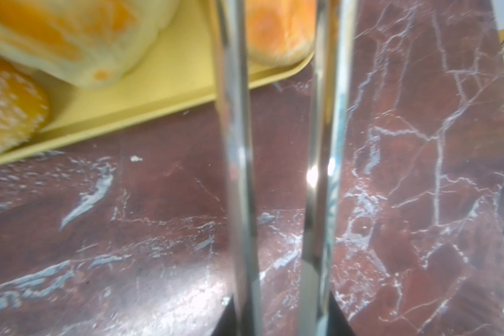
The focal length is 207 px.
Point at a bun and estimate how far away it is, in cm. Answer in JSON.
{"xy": [278, 26], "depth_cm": 10.9}
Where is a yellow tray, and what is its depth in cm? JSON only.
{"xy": [150, 96], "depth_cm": 12.0}
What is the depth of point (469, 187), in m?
0.214
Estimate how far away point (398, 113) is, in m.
0.184
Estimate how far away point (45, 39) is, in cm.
7.4
